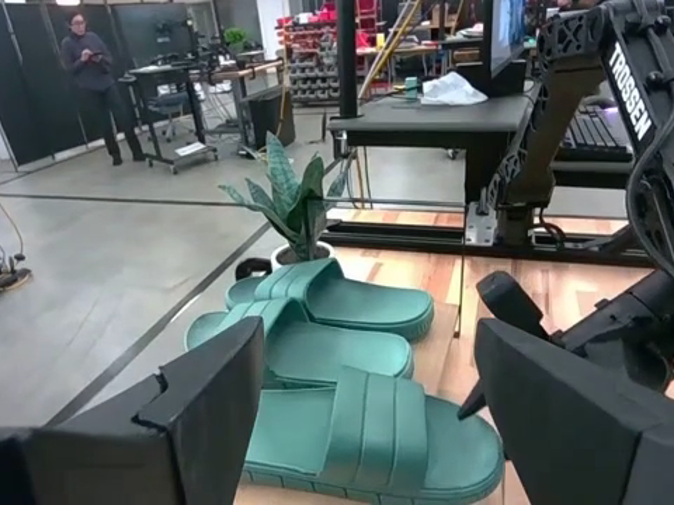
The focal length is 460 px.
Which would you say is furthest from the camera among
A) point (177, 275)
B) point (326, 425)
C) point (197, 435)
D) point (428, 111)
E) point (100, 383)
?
point (177, 275)

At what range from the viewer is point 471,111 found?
1.330 meters

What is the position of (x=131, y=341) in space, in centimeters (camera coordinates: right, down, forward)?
(-100.0, 43.3, 217.9)

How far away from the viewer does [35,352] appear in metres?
2.177

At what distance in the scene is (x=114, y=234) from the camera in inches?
130.78

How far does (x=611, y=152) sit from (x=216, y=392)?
1.284 meters

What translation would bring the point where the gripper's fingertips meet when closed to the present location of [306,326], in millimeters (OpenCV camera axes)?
(-46, 72, 459)

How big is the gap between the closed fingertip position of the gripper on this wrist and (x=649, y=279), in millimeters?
296

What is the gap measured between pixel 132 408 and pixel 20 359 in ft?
8.541

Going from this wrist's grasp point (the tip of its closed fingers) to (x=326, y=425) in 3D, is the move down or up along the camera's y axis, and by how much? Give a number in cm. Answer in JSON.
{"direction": "down", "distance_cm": 13.6}

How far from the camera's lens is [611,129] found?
1.243m

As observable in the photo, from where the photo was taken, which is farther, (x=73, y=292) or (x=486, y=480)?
(x=73, y=292)

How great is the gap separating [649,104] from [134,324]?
238.9cm

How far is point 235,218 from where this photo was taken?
3363mm

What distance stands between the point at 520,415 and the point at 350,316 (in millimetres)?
500

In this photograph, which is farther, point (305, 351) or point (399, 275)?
point (399, 275)

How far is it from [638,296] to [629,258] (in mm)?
544

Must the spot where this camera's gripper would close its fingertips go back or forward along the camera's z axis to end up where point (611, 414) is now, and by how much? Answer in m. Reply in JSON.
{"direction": "back", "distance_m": 0.047}

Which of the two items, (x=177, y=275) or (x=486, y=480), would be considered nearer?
(x=486, y=480)

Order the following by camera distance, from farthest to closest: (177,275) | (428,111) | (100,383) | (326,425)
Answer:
(177,275)
(100,383)
(428,111)
(326,425)

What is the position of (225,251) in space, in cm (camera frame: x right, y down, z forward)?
(-71.7, -0.4, 290.7)

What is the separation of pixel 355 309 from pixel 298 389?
0.156m

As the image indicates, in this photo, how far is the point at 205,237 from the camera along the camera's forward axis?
123.23 inches

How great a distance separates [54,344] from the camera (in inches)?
87.45

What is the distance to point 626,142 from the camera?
1.142 m

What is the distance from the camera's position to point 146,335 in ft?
7.219

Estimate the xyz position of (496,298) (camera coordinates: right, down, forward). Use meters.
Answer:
(0.110, 0.032, 0.315)
